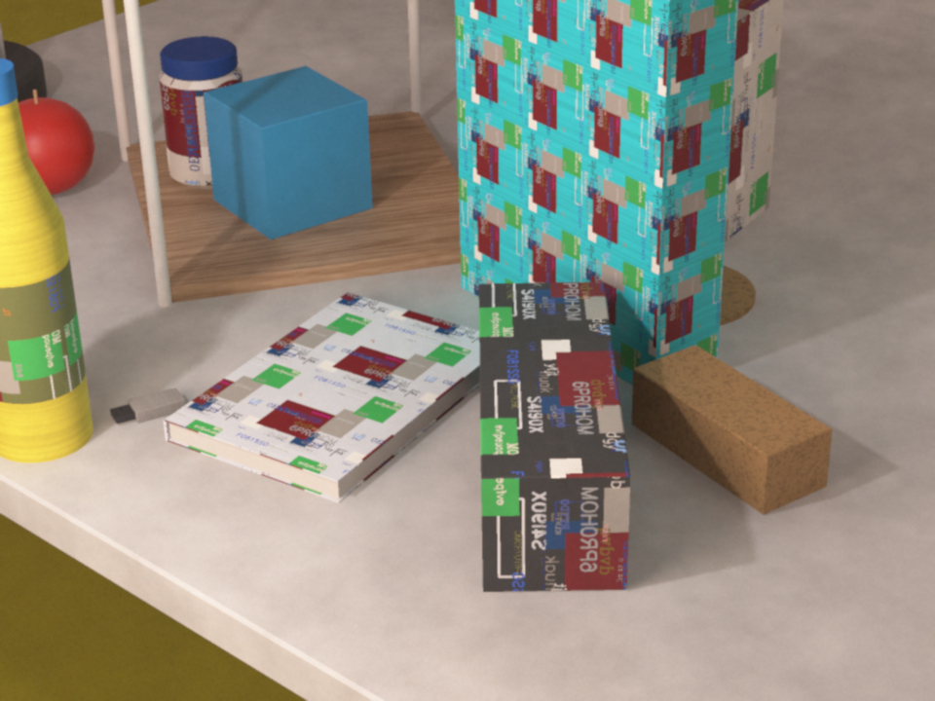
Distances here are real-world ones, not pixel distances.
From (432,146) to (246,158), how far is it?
0.637ft

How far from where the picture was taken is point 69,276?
104.2 centimetres

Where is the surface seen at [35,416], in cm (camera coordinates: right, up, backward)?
(-24.7, -3.8, -105.6)

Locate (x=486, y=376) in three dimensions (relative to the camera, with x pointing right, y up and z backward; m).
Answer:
(0.010, -0.014, -1.007)

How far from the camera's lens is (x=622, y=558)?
94.6 centimetres

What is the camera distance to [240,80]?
134.1 cm

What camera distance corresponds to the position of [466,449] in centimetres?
107.5

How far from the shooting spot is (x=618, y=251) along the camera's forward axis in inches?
43.33

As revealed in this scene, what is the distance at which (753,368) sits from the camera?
3.771 feet

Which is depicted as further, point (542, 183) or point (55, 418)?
point (542, 183)

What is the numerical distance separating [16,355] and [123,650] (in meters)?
0.991

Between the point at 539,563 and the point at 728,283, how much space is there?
35.7 cm

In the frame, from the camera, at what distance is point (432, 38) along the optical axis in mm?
1666

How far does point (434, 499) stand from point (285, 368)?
15.4 centimetres

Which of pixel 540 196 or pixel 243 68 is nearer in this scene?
pixel 540 196

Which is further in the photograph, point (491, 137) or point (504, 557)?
point (491, 137)

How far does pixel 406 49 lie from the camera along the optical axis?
1.643 metres
